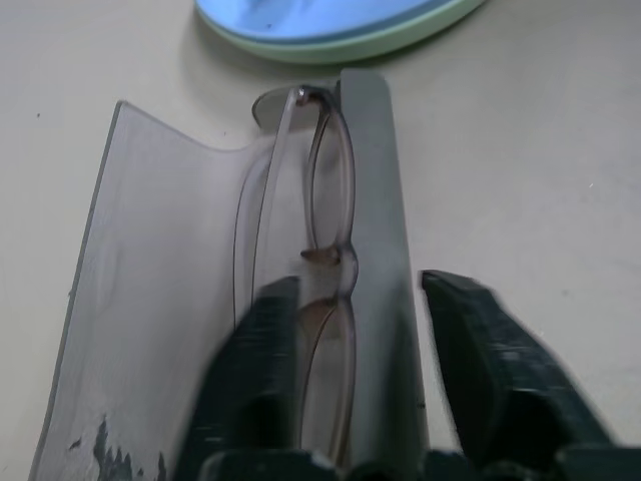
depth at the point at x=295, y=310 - 8 cm
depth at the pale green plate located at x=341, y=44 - 16 cm
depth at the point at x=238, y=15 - 21 cm
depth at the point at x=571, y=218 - 12 cm
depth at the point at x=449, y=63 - 16 cm
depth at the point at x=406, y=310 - 11 cm
